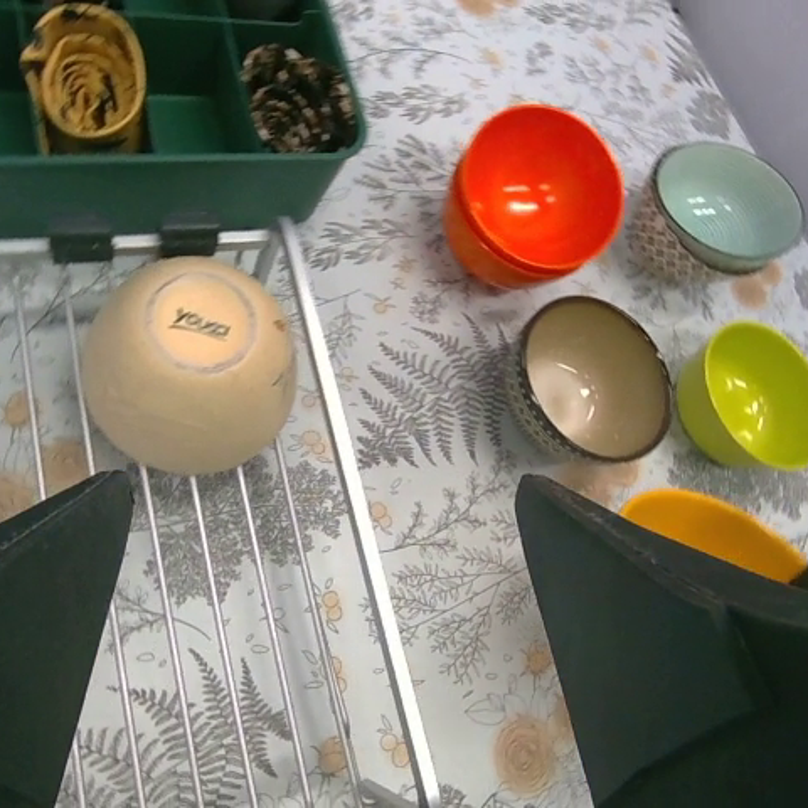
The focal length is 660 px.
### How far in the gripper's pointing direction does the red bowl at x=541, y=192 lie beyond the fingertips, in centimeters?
~32.5 cm

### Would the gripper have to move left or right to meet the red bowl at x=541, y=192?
Right

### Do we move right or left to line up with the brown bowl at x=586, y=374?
Right

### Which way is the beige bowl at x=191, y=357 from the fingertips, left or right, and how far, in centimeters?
Left: 5.8 cm

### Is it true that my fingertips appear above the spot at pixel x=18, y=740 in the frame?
Yes

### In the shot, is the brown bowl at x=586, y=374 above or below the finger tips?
Above

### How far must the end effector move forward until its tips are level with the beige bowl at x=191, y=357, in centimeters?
~11.5 cm

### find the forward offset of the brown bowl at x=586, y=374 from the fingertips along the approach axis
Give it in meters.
~0.233 m

